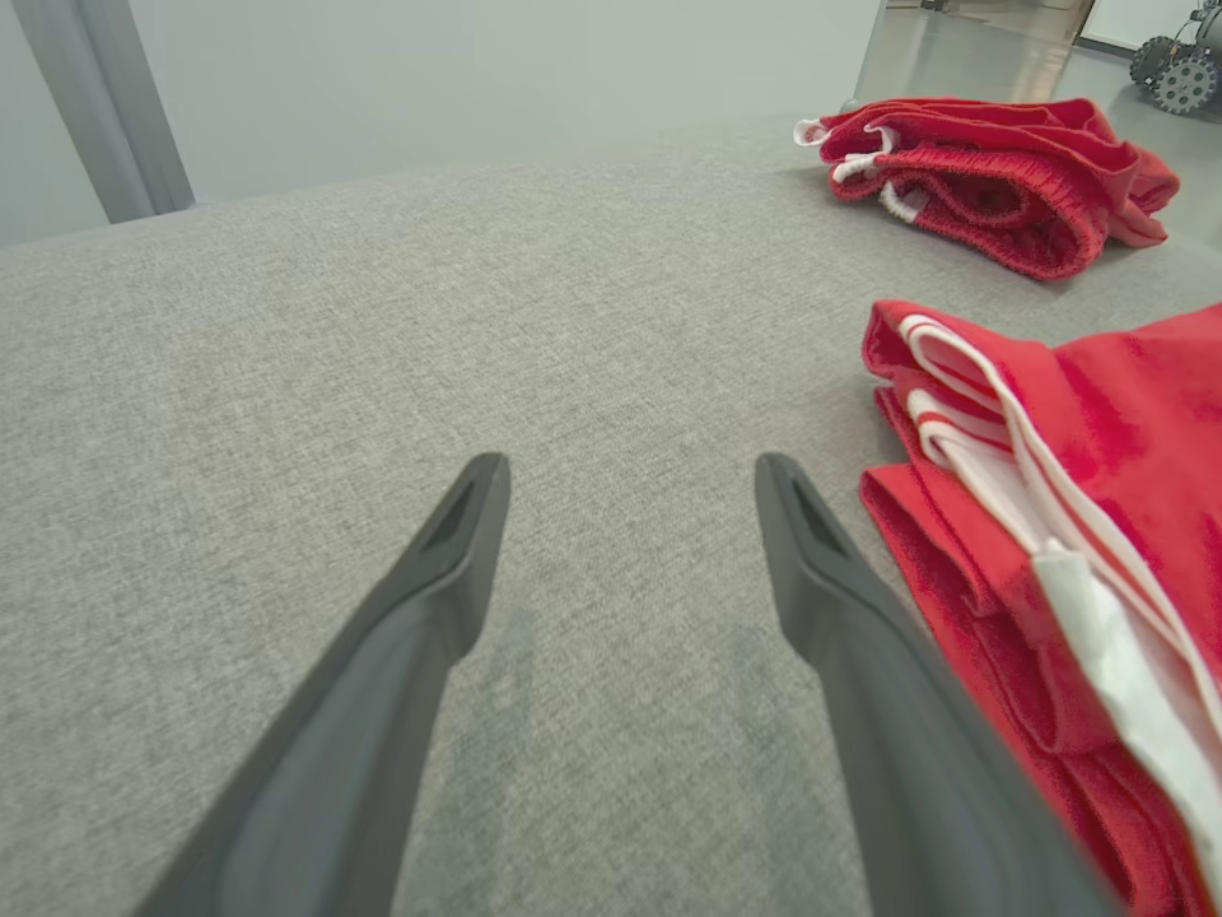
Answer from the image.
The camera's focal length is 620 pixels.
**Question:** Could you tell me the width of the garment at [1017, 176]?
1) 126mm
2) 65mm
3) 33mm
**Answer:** 2) 65mm

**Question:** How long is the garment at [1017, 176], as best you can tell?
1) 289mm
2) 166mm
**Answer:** 2) 166mm

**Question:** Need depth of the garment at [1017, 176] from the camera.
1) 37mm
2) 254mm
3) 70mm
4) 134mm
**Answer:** 2) 254mm

